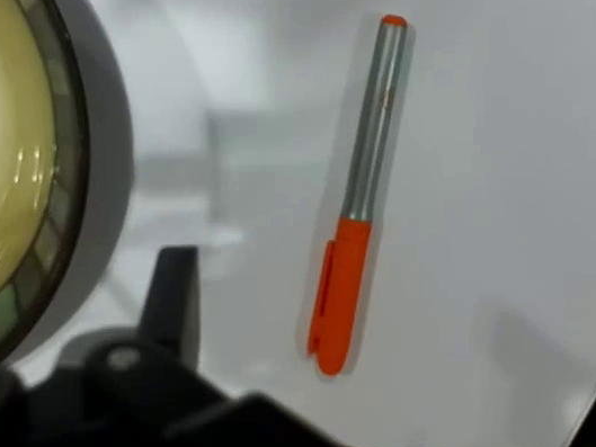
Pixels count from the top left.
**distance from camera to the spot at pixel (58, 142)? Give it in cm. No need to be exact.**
27 centimetres.

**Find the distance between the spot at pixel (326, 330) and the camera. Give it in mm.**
333 millimetres.

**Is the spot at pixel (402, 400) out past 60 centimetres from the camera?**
No.

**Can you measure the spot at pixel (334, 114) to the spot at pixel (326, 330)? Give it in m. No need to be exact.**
0.09 metres.

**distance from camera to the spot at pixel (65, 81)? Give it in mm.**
247 millimetres.

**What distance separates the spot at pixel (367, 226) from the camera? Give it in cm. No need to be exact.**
32 centimetres.

